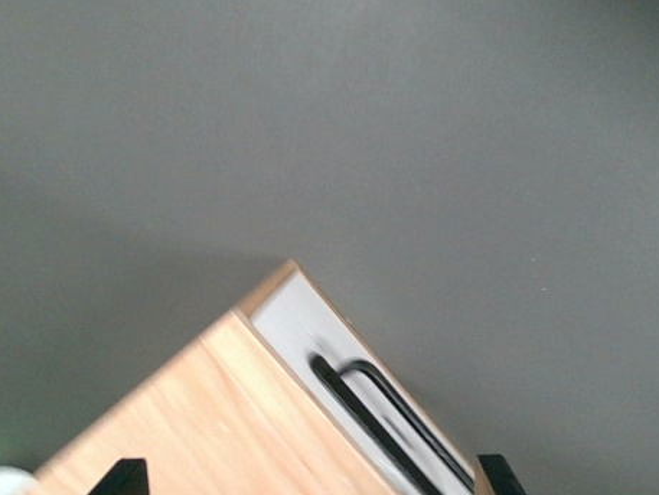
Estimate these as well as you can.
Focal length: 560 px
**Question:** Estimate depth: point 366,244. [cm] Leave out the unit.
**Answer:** 56.7

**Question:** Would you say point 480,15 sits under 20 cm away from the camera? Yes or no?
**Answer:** No

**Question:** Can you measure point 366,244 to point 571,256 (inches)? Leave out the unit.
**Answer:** 8.0

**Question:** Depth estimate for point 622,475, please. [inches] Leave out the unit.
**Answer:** 22.4

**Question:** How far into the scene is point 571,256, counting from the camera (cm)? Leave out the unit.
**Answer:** 54.2

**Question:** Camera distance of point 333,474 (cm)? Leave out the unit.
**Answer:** 37.9

